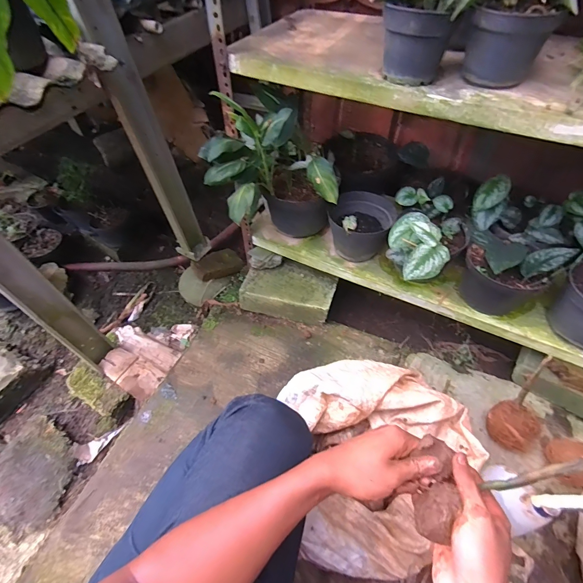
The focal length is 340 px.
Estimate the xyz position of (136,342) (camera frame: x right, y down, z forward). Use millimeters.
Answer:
(-427, 140, 943)

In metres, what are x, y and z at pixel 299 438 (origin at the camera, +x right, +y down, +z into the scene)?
(0.012, 0.224, 0.522)

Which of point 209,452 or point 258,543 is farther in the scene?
point 209,452

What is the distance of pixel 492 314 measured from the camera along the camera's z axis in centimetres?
79.9

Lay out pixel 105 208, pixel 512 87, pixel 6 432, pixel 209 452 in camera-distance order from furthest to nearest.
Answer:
pixel 105 208 > pixel 6 432 > pixel 512 87 > pixel 209 452

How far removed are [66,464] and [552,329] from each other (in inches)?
45.59

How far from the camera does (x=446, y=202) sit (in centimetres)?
78.2

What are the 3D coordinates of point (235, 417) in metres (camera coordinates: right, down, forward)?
(-0.086, 0.193, 0.522)

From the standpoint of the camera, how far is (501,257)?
74.1 centimetres

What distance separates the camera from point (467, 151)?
101.0 centimetres

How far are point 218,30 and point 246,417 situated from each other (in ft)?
2.265

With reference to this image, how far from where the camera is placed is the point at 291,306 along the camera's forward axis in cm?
96.8

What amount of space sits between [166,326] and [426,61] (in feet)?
3.136

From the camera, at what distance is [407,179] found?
1.024 m

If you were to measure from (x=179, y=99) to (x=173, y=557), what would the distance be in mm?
1341

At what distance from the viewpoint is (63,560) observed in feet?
2.185

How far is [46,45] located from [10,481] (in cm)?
91.4

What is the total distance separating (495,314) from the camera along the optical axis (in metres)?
0.797

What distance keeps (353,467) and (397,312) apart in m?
0.796

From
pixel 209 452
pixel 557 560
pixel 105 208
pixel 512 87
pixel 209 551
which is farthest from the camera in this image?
pixel 105 208

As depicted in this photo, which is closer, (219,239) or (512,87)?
(512,87)

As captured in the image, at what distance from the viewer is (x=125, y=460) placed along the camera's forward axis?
2.550 ft

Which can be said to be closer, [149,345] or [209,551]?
[209,551]
